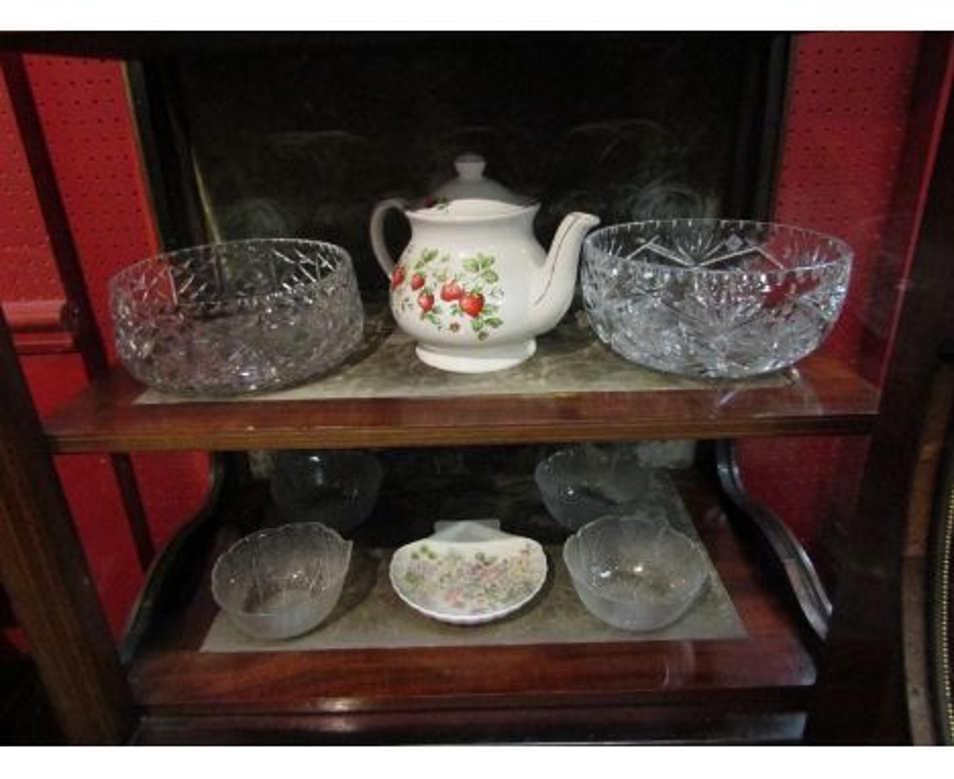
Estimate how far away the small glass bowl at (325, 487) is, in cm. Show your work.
Opposite edges: (269, 485), (381, 485)
Real size: about 14.9 cm
Apparent size = 381 - 269 = 112 px
Focal length: about 700 px
Depth = focal length * real size / apparent size = 700 * 14.9 / 112 = 93.1 cm
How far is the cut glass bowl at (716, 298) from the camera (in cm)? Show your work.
Opposite edges: (580, 293), (848, 293)
Real size: about 22.2 cm
Apparent size = 848 - 580 = 268 px
Depth = focal length * real size / apparent size = 700 * 22.2 / 268 = 58.0 cm
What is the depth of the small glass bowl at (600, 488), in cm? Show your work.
Opposite edges: (534, 479), (652, 479)
Real size: about 15.5 cm
Apparent size = 652 - 534 = 118 px
Depth = focal length * real size / apparent size = 700 * 15.5 / 118 = 91.9 cm
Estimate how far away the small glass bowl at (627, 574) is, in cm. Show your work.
Opposite edges: (567, 574), (709, 574)
Real size: about 16.8 cm
Apparent size = 709 - 567 = 142 px
Depth = focal length * real size / apparent size = 700 * 16.8 / 142 = 82.8 cm
